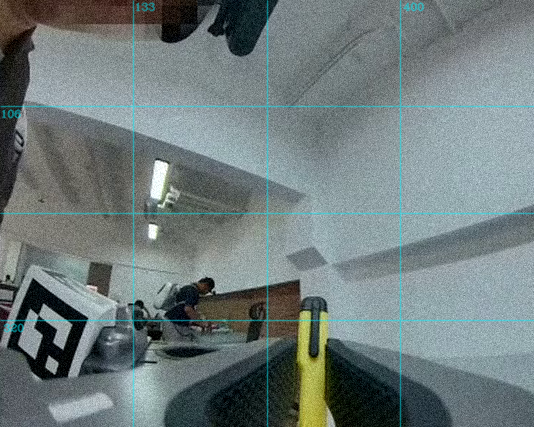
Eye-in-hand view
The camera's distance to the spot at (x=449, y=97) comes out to 109 cm.
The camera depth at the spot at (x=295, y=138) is 231 cm.
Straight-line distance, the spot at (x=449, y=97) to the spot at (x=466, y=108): 19 cm.
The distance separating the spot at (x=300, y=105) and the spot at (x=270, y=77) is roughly 48 cm.
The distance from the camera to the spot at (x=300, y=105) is 235 cm.
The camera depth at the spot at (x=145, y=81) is 164 cm.
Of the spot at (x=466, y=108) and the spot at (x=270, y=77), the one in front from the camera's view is the spot at (x=466, y=108).
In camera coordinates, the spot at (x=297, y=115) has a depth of 245 cm.
